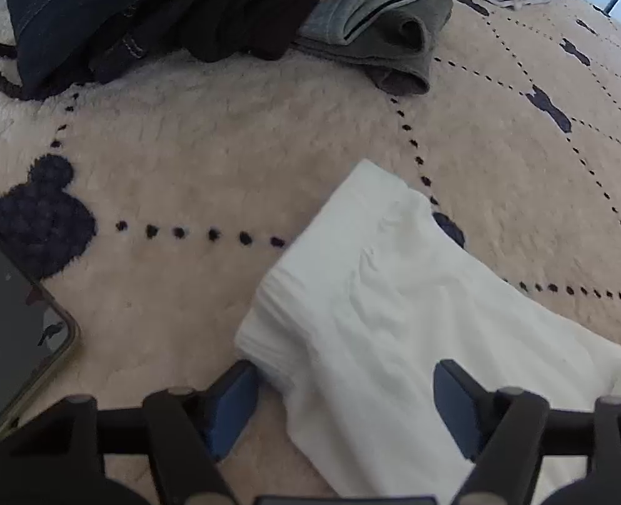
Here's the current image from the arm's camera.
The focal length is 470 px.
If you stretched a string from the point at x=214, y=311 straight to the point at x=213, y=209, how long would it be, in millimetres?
Around 51 mm, point to point.
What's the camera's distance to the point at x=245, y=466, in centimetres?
The point at x=245, y=466 sits about 15 cm away.
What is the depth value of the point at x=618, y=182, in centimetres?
38 cm or so.
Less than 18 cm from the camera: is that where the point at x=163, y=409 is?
Yep.
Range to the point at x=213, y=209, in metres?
It's about 0.21 m away.
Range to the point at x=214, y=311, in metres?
0.18 m from the camera.
